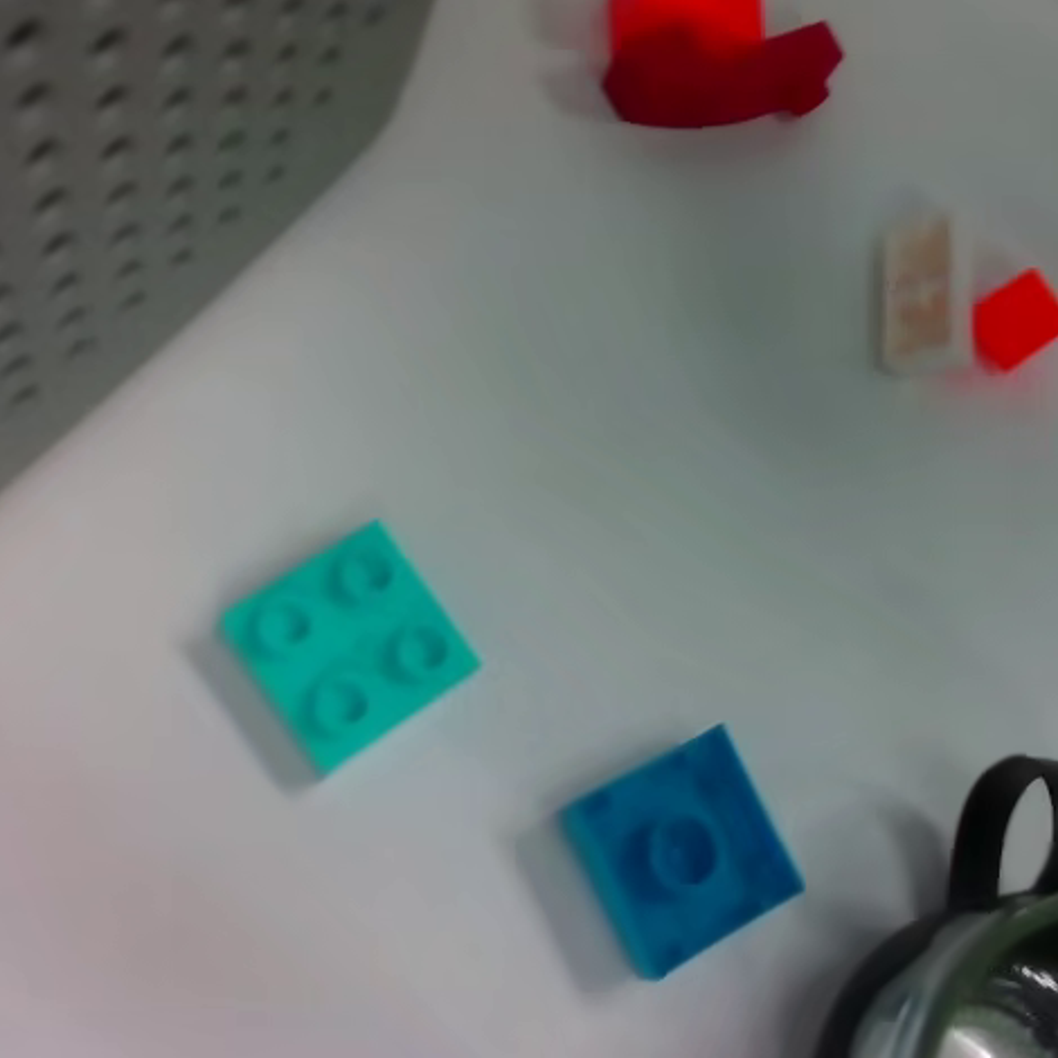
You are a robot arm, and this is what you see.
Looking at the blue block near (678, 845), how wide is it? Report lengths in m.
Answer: ~0.032 metres
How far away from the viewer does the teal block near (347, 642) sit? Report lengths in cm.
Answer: ~22.6 centimetres
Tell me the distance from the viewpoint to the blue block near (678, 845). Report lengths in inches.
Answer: ~9.2 inches
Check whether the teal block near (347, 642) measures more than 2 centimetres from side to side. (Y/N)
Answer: Y
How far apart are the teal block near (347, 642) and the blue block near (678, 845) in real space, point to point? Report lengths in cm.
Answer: ~6.5 centimetres
